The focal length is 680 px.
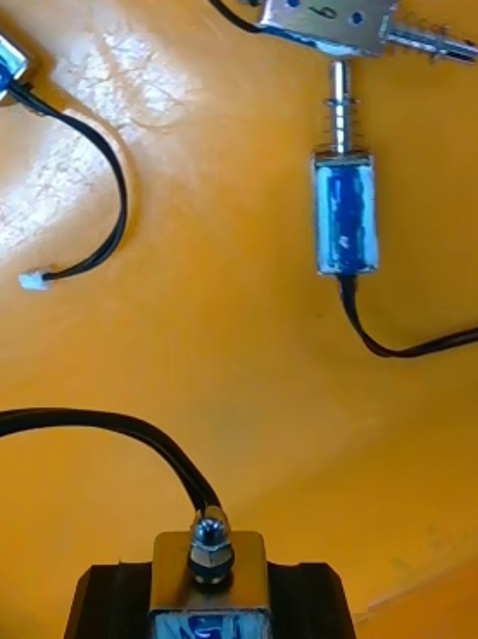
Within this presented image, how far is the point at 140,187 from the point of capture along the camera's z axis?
180mm

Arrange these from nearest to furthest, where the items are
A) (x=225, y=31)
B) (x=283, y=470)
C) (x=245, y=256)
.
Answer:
1. (x=225, y=31)
2. (x=245, y=256)
3. (x=283, y=470)

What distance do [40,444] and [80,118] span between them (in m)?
0.10

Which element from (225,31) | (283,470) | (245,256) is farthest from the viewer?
(283,470)

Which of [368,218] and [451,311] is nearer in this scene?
[368,218]

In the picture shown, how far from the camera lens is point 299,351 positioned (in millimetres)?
197

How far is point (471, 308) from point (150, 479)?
108 mm

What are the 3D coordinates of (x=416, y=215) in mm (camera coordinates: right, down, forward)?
(48, -28, 182)

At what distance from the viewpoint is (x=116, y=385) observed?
0.20 m

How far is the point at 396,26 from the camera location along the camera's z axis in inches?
6.08

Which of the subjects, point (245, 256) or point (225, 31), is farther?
point (245, 256)

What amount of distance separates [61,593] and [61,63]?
167 mm

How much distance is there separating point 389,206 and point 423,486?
8.7cm

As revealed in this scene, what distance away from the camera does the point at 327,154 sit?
0.17 metres

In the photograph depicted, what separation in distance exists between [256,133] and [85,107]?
1.79 inches

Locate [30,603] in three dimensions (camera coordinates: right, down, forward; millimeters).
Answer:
(-70, 94, 230)

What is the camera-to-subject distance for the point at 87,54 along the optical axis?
16.8 cm

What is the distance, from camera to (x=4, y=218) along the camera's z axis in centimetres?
18.4

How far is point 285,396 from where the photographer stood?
202mm

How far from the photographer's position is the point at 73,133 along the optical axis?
0.576 feet

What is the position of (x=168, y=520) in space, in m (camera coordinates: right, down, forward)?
(-0.022, 0.063, 0.217)

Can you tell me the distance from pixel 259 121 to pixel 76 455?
0.373ft

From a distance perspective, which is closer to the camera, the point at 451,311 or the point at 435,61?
the point at 435,61
